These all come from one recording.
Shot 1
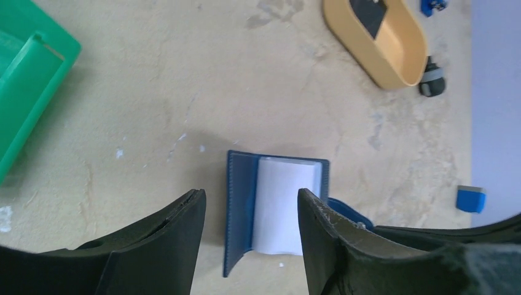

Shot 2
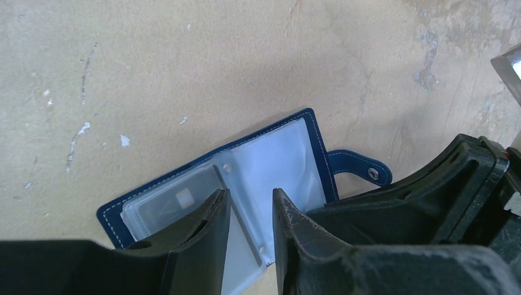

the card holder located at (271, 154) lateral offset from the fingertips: right: 1.3 centimeters
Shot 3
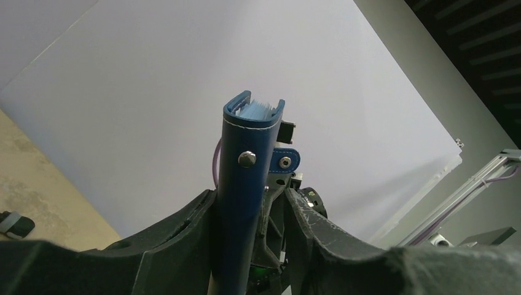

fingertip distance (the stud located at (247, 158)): 5.2 centimeters
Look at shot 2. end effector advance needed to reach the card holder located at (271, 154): 4.7 centimeters
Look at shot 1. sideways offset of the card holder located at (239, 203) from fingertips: left: 1.5 centimeters
